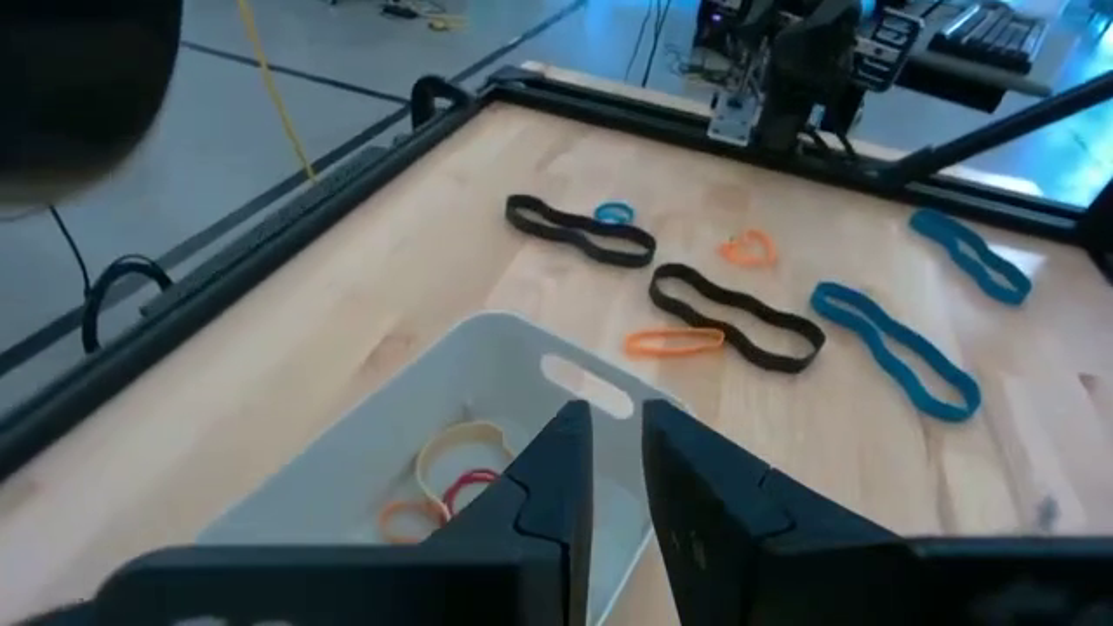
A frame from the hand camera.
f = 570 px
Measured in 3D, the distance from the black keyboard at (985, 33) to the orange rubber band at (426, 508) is 1.267 m.
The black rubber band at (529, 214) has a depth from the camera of 0.533 m.
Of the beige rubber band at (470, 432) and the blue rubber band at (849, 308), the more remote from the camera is the blue rubber band.
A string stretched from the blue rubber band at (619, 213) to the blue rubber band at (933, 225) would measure 0.350 m.
